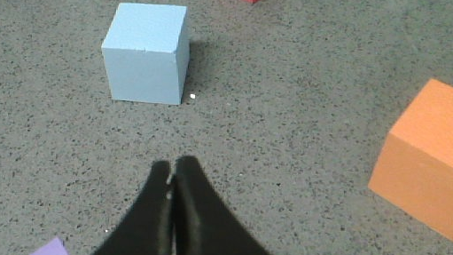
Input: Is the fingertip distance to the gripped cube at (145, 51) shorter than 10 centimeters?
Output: no
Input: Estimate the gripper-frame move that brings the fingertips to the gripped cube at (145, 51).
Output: 2.6 centimeters left, then 3.1 centimeters down, then 21.7 centimeters forward
